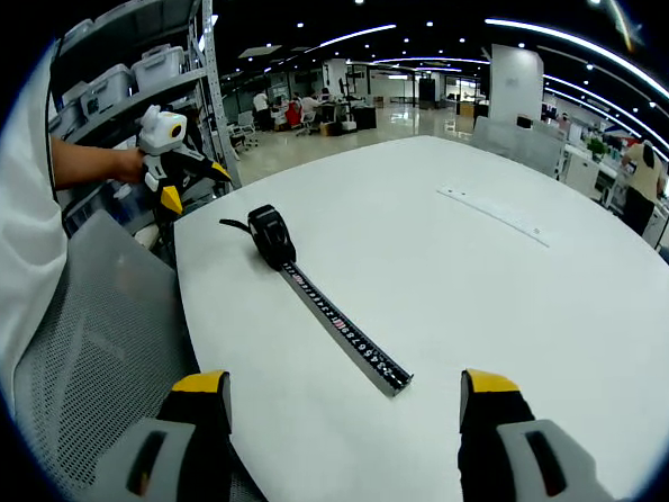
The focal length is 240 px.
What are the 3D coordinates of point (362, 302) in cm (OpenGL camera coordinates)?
(3.6, -6.5, -29.7)

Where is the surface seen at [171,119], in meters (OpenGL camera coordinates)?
(-0.262, 0.212, -0.270)

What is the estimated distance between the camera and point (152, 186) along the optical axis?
275mm

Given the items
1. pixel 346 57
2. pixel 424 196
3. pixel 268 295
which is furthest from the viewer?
pixel 346 57

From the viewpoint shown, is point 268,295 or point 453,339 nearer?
point 453,339

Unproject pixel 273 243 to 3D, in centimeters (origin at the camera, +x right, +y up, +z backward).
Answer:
(-8.8, 1.1, -33.8)

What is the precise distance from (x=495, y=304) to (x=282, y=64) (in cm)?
696.0

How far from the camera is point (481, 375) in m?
0.09

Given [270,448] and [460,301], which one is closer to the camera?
[270,448]

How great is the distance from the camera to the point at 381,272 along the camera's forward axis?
33.3 centimetres

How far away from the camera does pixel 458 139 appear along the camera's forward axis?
3.49 m

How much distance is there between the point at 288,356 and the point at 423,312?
169 millimetres

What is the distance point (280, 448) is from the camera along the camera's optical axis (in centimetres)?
16.3

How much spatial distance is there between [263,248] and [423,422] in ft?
1.02

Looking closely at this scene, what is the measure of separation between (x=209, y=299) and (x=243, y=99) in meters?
6.58

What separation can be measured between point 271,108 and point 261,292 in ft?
19.38

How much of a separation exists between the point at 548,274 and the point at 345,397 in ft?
1.23

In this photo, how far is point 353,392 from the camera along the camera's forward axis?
0.21m

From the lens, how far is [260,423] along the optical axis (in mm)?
184

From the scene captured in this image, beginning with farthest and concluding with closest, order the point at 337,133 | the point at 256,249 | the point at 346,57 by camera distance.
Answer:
the point at 346,57
the point at 337,133
the point at 256,249

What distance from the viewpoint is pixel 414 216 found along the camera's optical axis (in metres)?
0.44

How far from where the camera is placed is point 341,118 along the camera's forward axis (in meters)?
4.24

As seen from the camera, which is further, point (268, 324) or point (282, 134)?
point (282, 134)
